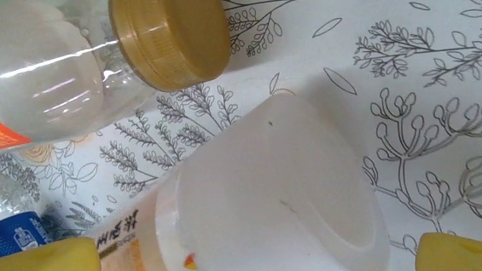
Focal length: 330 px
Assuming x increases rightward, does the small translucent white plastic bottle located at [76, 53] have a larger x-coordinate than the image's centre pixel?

no

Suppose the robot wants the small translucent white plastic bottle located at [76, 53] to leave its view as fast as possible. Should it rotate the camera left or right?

right

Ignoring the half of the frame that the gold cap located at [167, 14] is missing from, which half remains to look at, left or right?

left

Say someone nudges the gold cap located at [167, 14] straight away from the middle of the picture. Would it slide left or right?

left

